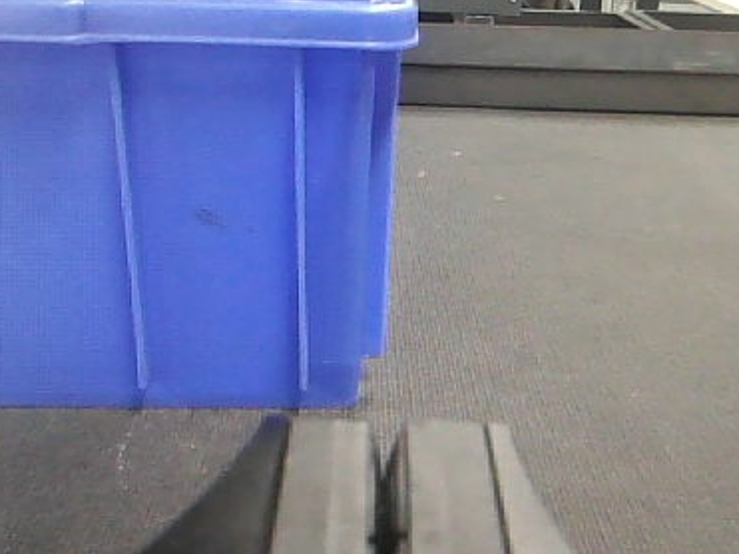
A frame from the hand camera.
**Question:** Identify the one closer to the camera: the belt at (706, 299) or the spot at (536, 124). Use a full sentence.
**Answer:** Between the belt at (706, 299) and the spot at (536, 124), the one that comes first in depth is the belt at (706, 299).

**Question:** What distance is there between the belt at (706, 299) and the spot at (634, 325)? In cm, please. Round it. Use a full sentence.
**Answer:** Measured in 3D, the distance from the belt at (706, 299) to the spot at (634, 325) is 6 centimeters.

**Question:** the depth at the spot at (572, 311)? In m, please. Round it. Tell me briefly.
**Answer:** The spot at (572, 311) is at a depth of 0.54 meters.

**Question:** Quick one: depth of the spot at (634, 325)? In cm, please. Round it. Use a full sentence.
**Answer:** Along the camera's viewing axis, the spot at (634, 325) is 53 centimeters out.

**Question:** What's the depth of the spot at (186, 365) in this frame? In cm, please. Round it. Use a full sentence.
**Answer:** The camera sees the spot at (186, 365) at a depth of 41 centimeters.

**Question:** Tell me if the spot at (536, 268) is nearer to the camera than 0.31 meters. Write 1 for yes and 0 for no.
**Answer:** 0

